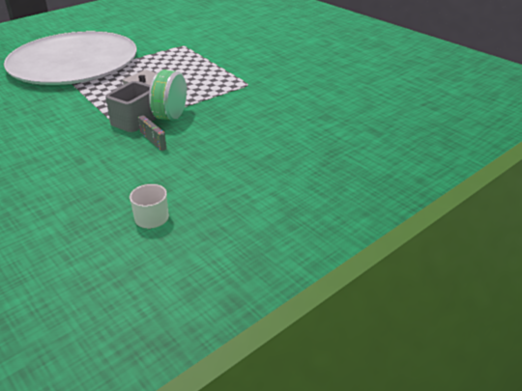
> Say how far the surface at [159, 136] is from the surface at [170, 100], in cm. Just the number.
8.2
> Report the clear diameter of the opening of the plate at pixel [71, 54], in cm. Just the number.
26.7
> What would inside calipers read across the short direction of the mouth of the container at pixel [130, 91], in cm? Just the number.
4.7
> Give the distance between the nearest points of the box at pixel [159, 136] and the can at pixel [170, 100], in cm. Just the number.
1.7
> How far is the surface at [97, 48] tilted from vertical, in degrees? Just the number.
90
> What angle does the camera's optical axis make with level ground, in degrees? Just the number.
37
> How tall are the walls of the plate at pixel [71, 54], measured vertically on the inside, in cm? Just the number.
1.5
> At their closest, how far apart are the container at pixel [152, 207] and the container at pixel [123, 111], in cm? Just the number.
21.2
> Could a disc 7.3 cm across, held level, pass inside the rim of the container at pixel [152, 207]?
No
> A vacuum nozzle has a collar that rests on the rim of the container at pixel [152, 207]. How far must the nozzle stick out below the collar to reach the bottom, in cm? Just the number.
3.5
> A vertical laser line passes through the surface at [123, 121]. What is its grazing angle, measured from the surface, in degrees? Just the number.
0
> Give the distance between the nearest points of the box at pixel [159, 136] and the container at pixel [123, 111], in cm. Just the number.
0.9
